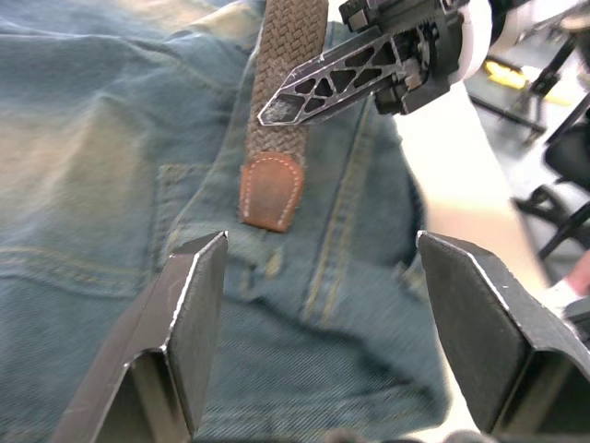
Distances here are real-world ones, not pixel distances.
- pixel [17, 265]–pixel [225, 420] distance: 11cm
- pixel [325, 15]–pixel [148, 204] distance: 13cm
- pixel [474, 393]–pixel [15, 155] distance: 23cm
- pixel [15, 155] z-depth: 19cm
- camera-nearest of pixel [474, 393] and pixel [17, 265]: Pixel [474, 393]
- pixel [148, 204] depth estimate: 19cm
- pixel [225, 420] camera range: 14cm
